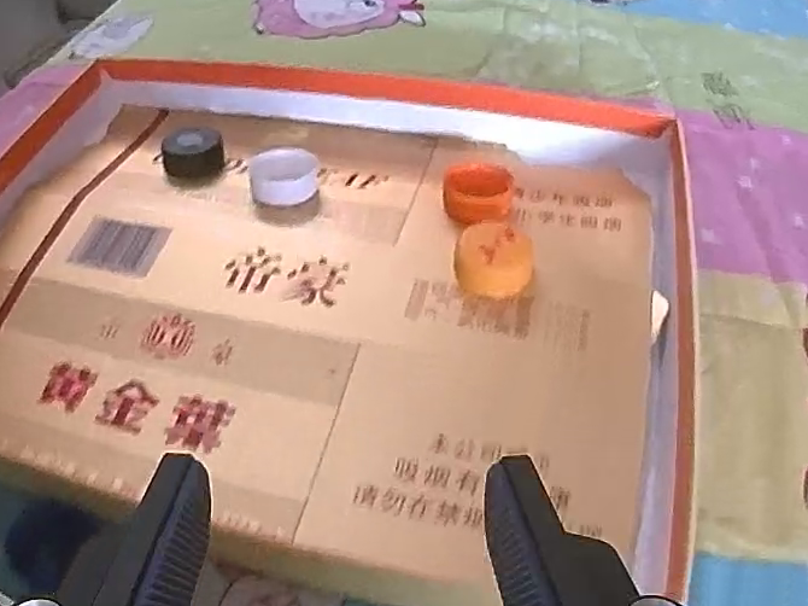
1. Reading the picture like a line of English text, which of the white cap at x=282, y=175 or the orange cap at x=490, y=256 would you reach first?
the white cap
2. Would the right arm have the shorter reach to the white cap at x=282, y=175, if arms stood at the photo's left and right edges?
no
